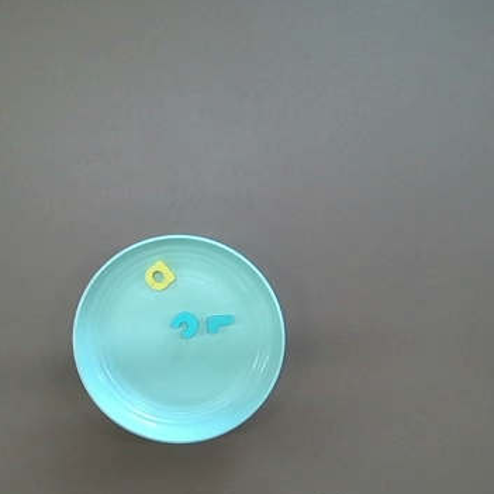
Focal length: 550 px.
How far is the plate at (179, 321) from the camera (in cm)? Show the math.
Real size: about 19.6 cm
Edges: (73, 339), (285, 339)
Size in pixels = 285 - 73 = 212 px
Distance from the camera = focal length * real size / size in pixels = 550 * 19.6 / 212 = 50.8 cm
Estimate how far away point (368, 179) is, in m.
0.516
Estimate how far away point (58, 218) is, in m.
0.517
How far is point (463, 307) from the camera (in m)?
0.533
